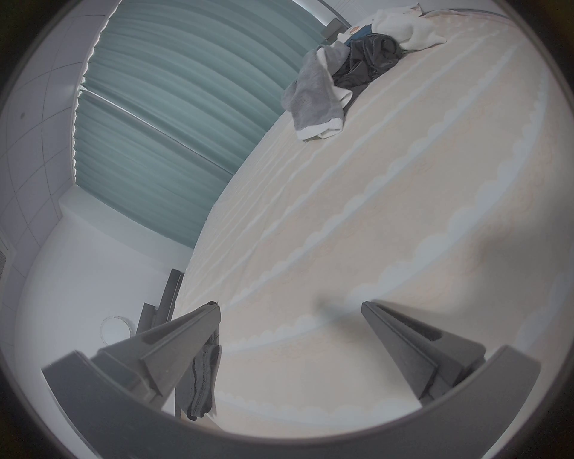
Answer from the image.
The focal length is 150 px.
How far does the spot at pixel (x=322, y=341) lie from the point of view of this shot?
102 millimeters
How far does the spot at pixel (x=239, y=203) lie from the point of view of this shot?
513 millimeters
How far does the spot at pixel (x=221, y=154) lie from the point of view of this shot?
1444 millimeters
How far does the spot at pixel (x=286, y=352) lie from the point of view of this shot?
120 millimeters
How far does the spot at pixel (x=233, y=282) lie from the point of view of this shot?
275 millimeters
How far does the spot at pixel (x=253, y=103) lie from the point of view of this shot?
1136 millimeters
